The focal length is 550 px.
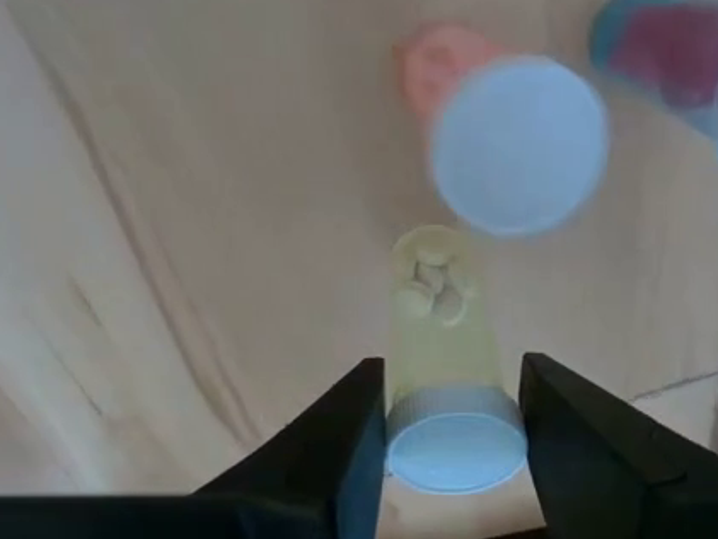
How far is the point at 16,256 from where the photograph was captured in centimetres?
20.3

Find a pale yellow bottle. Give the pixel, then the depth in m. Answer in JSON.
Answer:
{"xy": [435, 324], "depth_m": 0.102}

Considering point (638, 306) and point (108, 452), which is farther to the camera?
point (108, 452)

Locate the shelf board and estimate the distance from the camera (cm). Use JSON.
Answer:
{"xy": [186, 232], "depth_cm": 20.2}

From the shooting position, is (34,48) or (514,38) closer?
(514,38)

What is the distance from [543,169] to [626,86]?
72 millimetres

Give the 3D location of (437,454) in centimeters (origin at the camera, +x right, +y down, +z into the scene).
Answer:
(1.4, 3.2, 9.4)

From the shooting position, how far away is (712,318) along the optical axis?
17.9cm

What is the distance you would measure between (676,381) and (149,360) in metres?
0.205

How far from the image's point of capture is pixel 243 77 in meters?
0.137

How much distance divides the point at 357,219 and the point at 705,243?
0.106 meters

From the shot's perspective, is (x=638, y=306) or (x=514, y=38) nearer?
(x=514, y=38)

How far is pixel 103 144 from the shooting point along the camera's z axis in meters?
0.184

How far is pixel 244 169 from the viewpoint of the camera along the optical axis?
15.1 centimetres

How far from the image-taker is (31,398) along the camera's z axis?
9.36 inches

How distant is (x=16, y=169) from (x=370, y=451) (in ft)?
0.536

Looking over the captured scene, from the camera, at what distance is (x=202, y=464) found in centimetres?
26.6

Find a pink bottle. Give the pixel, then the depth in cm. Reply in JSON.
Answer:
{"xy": [517, 139], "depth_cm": 7.9}

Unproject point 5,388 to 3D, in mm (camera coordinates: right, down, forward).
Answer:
(-145, 49, 234)

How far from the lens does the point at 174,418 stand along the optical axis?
24.9 centimetres
